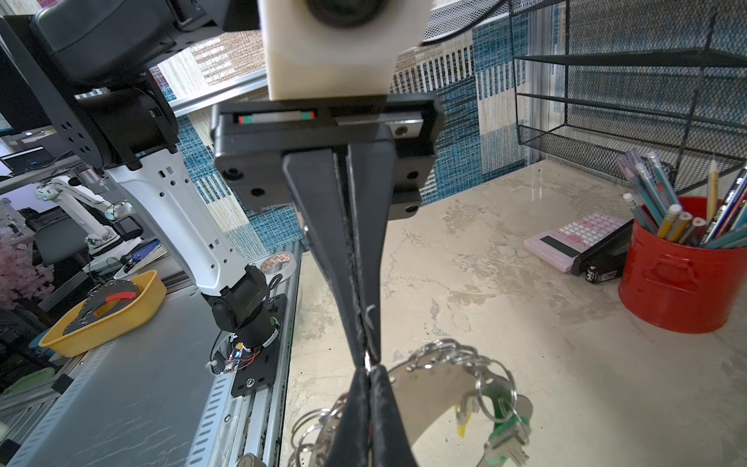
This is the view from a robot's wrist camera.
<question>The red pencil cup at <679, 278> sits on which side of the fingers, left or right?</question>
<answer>Right, that's it.</answer>
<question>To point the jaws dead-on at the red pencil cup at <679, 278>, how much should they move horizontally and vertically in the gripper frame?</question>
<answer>You'd move 324 mm to the right and 76 mm down.</answer>
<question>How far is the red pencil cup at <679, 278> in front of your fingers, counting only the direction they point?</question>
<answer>About 156 mm along the axis.</answer>
